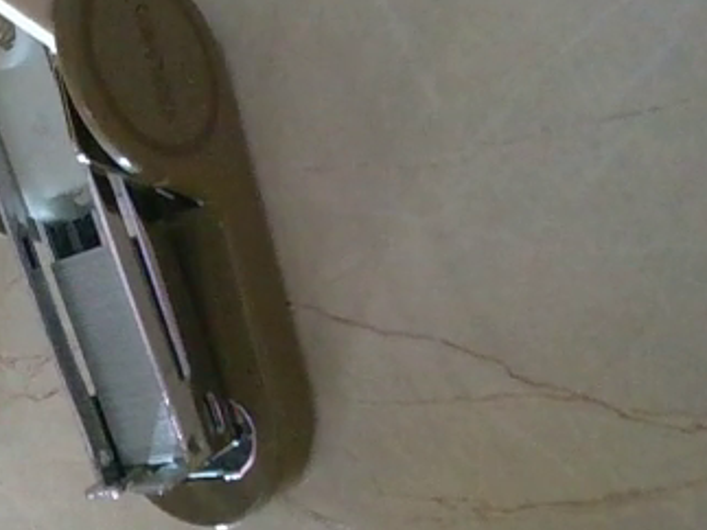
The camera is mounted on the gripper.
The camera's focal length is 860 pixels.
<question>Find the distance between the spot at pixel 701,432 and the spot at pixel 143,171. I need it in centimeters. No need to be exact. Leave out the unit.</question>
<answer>6</answer>
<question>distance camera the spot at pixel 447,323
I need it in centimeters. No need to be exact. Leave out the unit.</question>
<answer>9</answer>
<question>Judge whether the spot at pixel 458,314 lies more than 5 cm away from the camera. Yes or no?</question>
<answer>Yes.</answer>
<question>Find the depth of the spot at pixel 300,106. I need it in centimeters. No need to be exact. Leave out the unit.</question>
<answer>10</answer>
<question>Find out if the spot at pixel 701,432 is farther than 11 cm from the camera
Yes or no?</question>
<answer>No.</answer>
